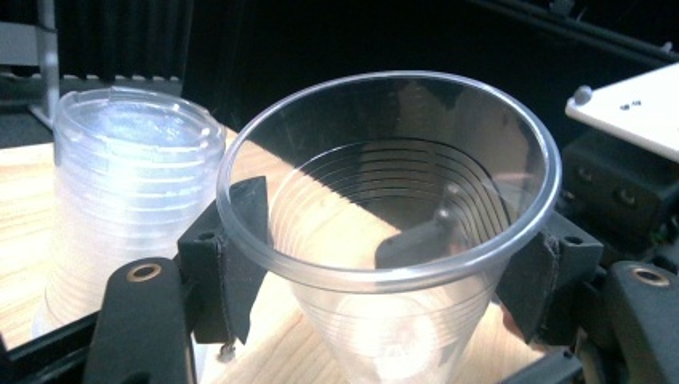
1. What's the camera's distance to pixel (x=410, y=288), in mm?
63
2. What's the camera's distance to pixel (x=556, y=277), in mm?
76
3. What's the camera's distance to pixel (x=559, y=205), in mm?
182
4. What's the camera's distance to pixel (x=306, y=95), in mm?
120
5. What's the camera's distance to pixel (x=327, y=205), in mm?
152
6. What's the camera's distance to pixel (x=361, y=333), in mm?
83
